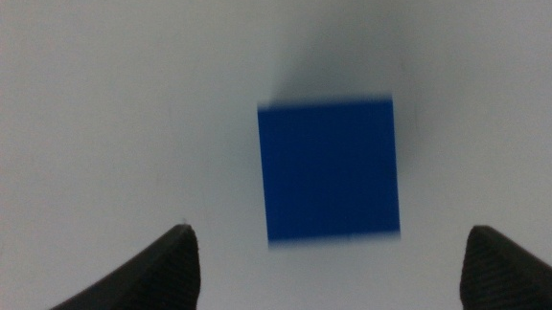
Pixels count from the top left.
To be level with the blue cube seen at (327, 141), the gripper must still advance 0.042 metres.
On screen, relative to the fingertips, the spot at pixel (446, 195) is higher.
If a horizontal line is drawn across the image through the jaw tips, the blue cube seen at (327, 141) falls above it.
